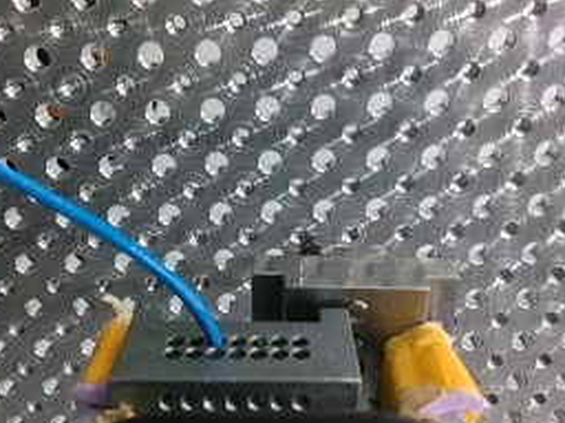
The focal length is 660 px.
farther object (pixel [329, 197] | pixel [358, 351]): Pixel [329, 197]
distance camera to pixel [550, 51]: 9 inches
pixel [162, 168] vs pixel [316, 335] depth delta: 5 inches
farther object (pixel [332, 322] | pixel [453, 179]): Pixel [453, 179]
line length pixel [358, 351] to pixel [550, 51]: 6 inches
